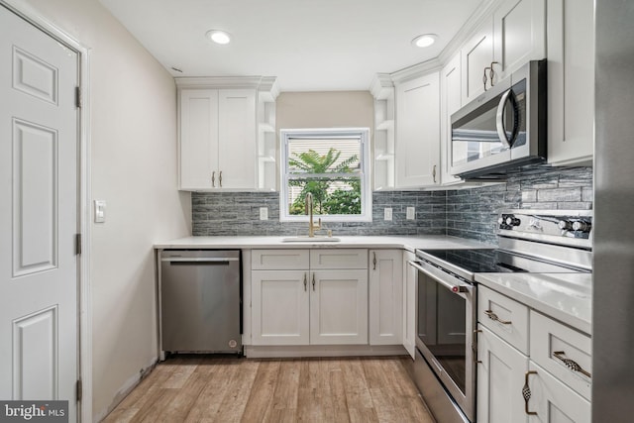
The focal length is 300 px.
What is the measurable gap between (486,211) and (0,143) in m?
2.75

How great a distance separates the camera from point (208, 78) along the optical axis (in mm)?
2666

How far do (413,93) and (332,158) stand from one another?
3.26 feet

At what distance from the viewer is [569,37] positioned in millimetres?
1160

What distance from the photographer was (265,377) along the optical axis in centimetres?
216

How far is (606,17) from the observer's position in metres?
0.57

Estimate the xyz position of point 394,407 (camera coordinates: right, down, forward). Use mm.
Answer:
(468, 1180, 1824)

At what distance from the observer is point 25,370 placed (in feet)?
4.16

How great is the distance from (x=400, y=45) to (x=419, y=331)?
2013mm

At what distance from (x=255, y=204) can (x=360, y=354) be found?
1662 millimetres

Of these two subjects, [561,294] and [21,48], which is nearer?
[561,294]

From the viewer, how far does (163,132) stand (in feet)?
8.18

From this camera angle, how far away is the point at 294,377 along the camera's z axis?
216cm

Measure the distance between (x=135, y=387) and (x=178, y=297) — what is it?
621 mm

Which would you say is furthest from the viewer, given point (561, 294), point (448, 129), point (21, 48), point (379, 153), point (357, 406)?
point (379, 153)

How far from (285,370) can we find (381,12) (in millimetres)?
2505

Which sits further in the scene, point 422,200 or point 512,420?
point 422,200

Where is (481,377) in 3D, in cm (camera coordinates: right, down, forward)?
(70, 71, 129)

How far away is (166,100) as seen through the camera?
2545mm

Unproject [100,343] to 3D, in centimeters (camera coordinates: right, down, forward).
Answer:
(-122, 75, 172)

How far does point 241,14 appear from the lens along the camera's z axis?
184cm

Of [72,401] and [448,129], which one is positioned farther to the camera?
[448,129]

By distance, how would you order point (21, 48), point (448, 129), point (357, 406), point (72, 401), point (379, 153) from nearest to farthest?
point (21, 48)
point (72, 401)
point (357, 406)
point (448, 129)
point (379, 153)
